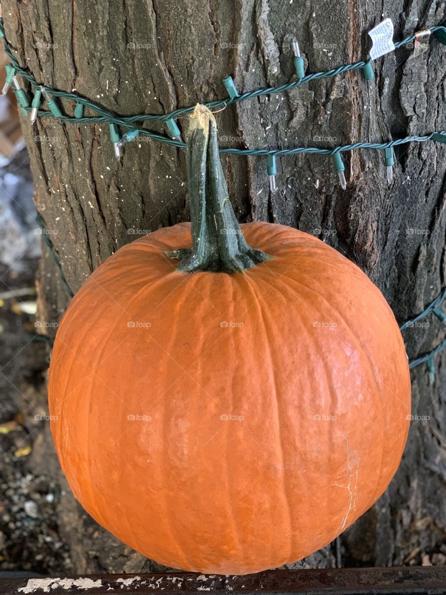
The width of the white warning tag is 2.1 cm.
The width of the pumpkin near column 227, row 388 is 25.8 cm.
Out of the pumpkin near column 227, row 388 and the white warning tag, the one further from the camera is the white warning tag.
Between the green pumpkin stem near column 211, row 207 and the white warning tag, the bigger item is the green pumpkin stem.
